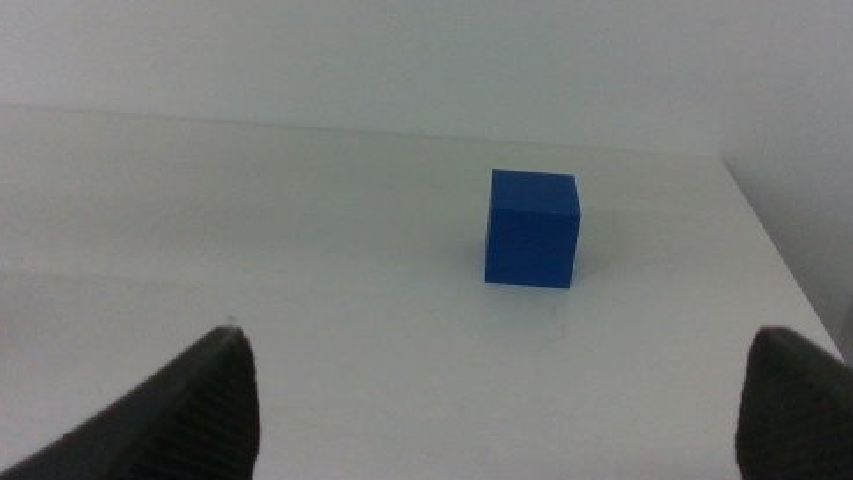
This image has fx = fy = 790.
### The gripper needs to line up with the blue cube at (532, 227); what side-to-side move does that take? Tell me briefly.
Looks like 3.3 cm to the right.

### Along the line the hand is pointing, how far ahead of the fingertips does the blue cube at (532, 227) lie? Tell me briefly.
It's 30.4 cm.

